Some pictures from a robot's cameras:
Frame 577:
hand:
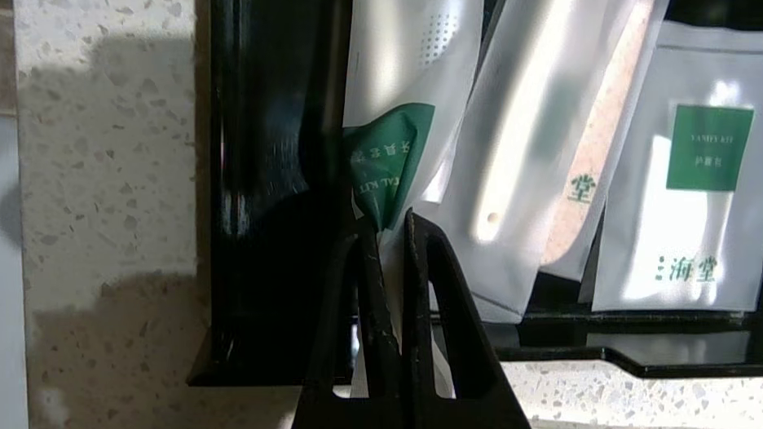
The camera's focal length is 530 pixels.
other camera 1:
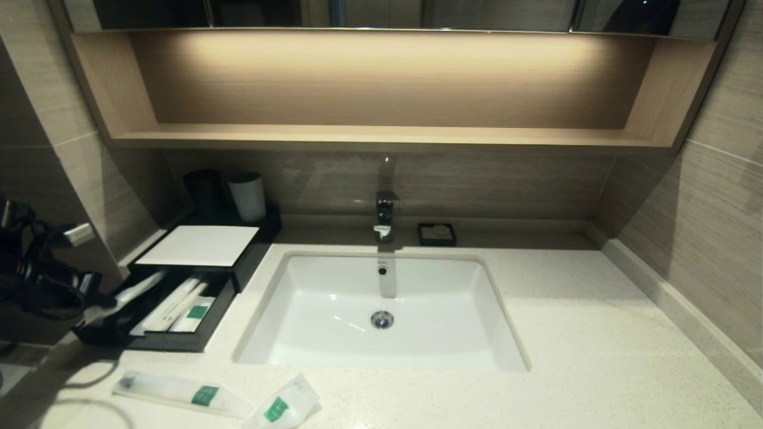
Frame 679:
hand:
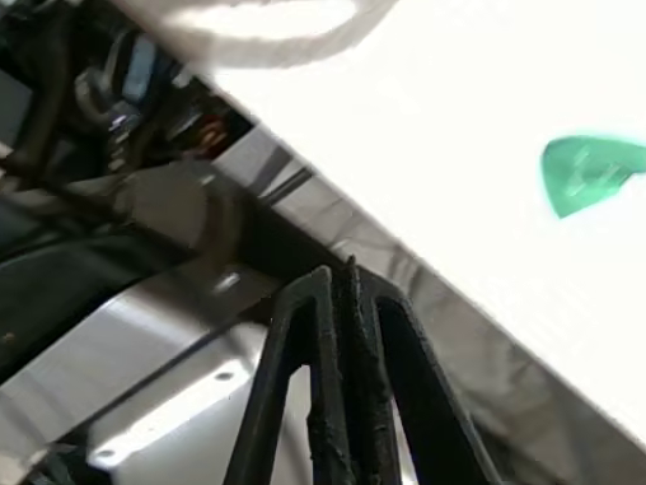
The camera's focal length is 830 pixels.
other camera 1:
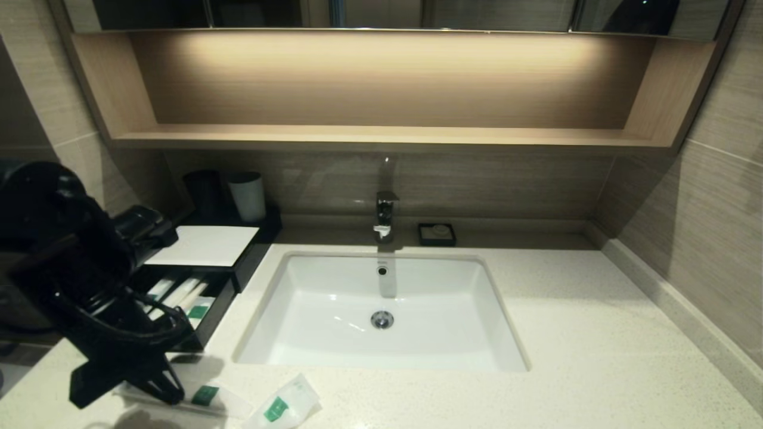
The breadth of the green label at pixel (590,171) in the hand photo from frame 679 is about 3 cm.
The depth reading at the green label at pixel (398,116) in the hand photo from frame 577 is 15 cm.
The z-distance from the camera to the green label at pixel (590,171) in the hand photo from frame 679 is 23 cm.
